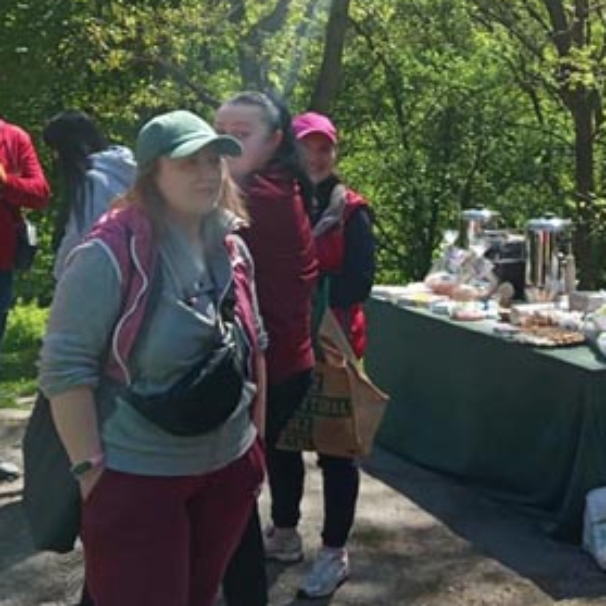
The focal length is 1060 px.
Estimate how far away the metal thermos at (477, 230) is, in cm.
657.0
